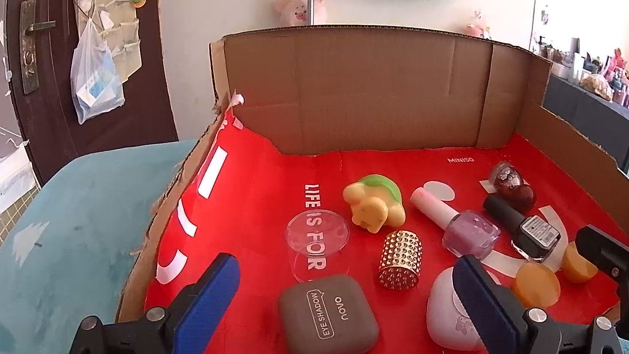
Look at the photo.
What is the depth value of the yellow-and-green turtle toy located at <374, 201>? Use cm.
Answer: About 18.1cm
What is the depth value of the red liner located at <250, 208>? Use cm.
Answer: About 19.7cm
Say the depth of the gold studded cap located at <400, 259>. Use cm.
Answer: About 15.0cm
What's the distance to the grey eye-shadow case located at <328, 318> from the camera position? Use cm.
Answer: About 12.5cm
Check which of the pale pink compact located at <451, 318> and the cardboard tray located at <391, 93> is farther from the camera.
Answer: The cardboard tray
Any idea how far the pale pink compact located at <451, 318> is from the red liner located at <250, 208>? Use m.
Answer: About 0.156m
